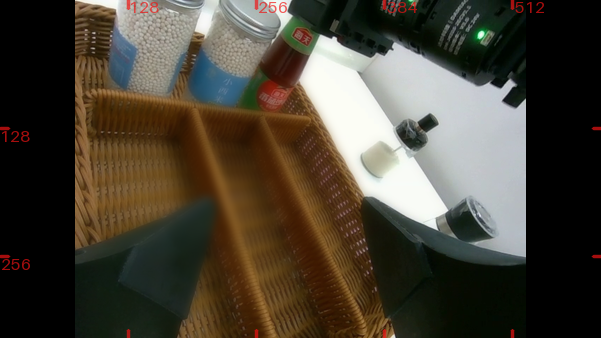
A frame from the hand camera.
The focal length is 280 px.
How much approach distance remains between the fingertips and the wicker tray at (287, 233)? 6.1 cm
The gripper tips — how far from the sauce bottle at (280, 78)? 20.8 cm
